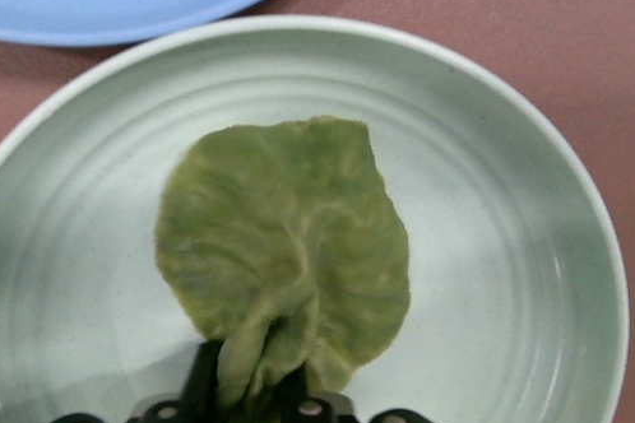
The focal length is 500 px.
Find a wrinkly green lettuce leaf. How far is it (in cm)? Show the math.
Location: (282, 240)
Endpoints: (195, 324), (406, 260)
Size in pixels = sqrt((406 - 195)^2 + (324 - 260)^2) = 220 px
True size: about 6.6 cm
Distance = focal length * true size / size in pixels = 500 * 6.6 / 220 = 15.0 cm
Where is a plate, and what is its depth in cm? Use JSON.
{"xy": [52, 319], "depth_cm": 14.9}
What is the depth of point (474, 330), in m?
0.156
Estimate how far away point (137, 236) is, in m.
0.147
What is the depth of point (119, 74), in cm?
12.2
